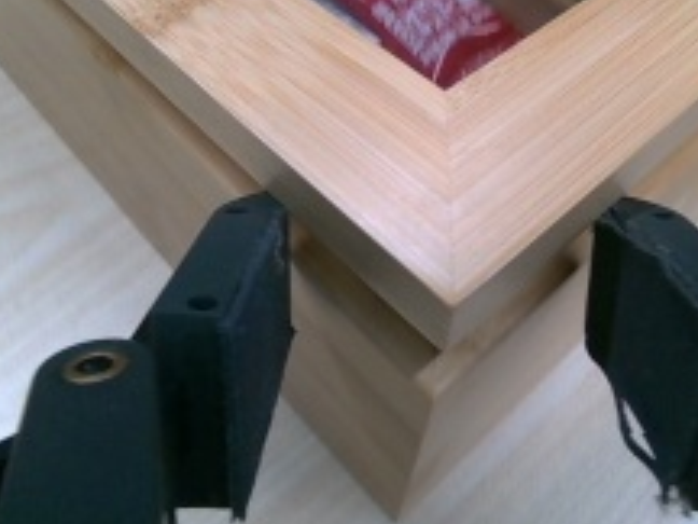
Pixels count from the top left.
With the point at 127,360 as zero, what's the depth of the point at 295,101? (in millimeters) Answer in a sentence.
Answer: The point at 295,101 sits 21 mm further back.
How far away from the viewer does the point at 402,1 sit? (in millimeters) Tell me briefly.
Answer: 150 mm or so.
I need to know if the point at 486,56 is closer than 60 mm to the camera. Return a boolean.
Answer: false
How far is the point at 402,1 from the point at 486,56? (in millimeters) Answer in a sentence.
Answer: I'd say 23 mm.
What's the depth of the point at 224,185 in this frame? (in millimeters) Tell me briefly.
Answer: 106 mm from the camera.
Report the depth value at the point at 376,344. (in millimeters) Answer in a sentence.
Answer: The camera is 91 mm from the point at 376,344.
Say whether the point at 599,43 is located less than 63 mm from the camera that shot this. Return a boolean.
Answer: false
